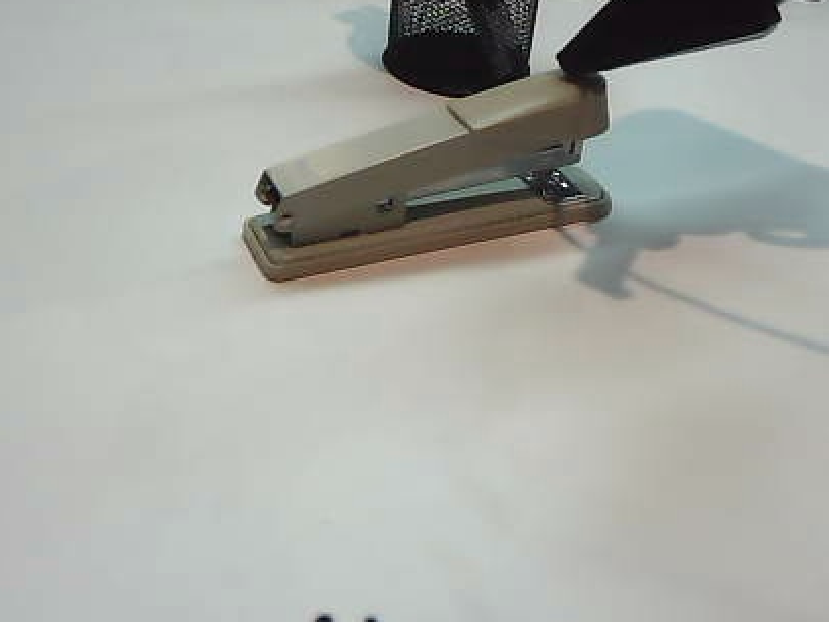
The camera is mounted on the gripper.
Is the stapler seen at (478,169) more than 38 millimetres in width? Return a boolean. True
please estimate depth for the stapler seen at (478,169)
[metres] 0.366 metres
